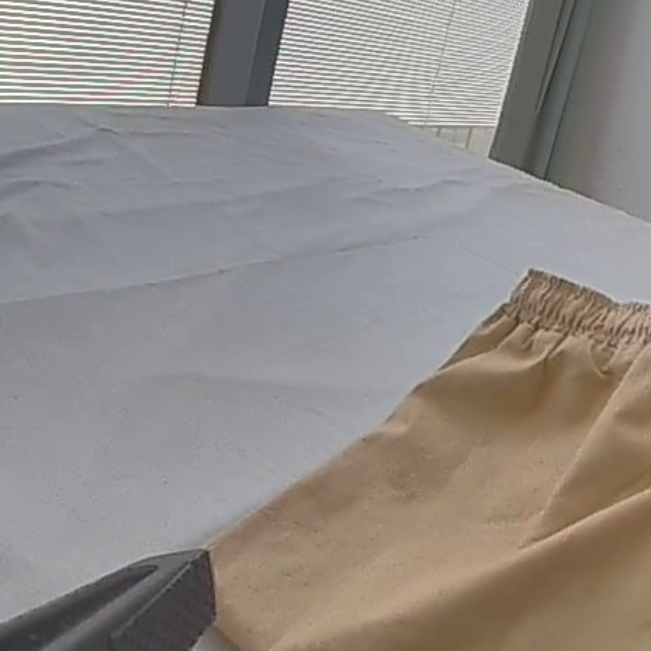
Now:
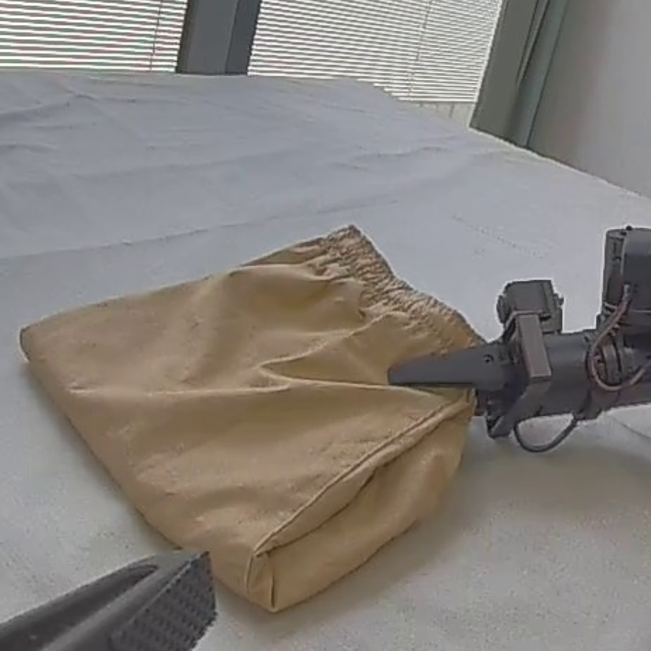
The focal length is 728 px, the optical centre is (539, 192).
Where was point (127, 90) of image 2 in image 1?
[149, 124]
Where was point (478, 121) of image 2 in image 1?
[497, 152]
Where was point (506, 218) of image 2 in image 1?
[524, 252]
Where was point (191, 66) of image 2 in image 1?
[213, 98]
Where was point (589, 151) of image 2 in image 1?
[606, 181]
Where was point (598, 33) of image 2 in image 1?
[615, 59]
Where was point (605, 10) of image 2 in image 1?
[622, 37]
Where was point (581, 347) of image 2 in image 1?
moved
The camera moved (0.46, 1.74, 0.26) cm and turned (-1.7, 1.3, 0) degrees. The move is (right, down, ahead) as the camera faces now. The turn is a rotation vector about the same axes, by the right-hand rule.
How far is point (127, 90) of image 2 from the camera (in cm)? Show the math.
Same point in image 1: (149, 124)
Lens distortion: too large to triangulate
Depth by eye: about 107.6 cm
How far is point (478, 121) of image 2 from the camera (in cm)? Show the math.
Same point in image 1: (497, 152)
Lens distortion: small
With the camera's turn undone = (497, 152) rotated by (1.7, -1.3, 0) degrees = (480, 130)
Disparity in y = 130 - 121 = 9 px, too small to triangulate
Depth by eye: about 223.6 cm
